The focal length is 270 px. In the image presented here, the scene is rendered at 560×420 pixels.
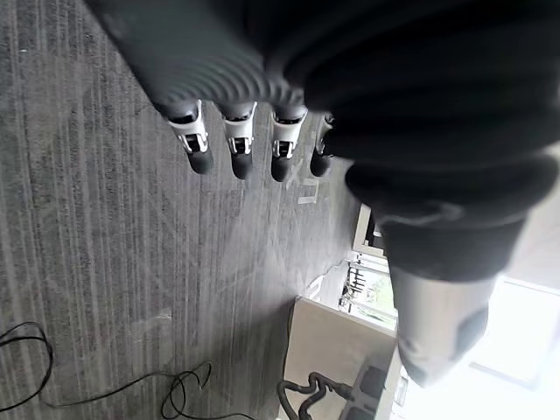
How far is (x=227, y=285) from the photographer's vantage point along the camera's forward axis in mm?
1208

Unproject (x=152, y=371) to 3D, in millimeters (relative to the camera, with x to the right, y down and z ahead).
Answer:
(-464, 514, 951)

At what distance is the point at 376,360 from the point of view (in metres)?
1.53

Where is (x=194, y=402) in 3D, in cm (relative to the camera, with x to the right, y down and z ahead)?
(-40.4, 79.7, 121.2)

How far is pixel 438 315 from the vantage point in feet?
0.24

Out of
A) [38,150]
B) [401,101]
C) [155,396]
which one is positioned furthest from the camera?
[155,396]

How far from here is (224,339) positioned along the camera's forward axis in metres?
1.30

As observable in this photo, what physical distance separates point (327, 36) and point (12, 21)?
0.72 m

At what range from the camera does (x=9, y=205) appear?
52.7cm

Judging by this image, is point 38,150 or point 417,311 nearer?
point 417,311

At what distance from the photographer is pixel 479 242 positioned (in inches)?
2.37

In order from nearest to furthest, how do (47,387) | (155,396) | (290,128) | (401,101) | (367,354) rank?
1. (401,101)
2. (290,128)
3. (47,387)
4. (155,396)
5. (367,354)

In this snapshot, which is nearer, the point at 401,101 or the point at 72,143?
the point at 401,101

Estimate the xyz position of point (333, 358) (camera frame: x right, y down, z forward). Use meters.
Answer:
(0.338, 0.926, 1.879)

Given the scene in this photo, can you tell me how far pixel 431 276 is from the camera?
0.223 feet

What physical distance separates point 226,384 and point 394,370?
2.850ft

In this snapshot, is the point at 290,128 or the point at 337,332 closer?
the point at 290,128

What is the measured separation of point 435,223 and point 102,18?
0.09 m

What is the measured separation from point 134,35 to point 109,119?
2.388 ft

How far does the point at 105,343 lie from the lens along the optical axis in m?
0.77

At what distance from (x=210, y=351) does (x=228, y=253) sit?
0.46m

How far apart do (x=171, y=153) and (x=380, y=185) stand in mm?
855

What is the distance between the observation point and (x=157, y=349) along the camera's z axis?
3.110 feet
